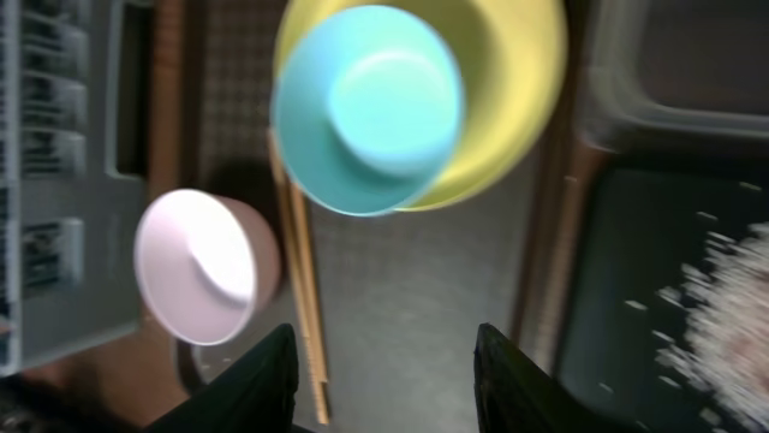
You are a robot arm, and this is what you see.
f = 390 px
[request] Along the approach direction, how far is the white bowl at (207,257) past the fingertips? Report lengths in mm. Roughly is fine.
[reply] Around 227 millimeters
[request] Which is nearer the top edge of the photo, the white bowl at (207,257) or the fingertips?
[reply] The white bowl at (207,257)
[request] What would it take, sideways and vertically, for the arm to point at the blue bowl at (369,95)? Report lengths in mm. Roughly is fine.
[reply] 9 millimeters to the left, 34 millimeters up
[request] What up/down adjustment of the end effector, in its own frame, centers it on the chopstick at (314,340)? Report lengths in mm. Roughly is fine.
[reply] 153 millimeters down
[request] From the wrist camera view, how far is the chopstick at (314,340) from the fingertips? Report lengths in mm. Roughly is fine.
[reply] Around 238 millimeters
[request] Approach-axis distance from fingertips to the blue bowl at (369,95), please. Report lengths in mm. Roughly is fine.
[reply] Around 209 millimeters
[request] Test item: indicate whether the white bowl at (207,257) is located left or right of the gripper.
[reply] Left
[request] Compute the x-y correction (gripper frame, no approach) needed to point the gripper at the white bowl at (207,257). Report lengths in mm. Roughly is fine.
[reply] 157 millimeters to the left, 108 millimeters down
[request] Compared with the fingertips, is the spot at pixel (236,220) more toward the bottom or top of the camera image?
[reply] Top
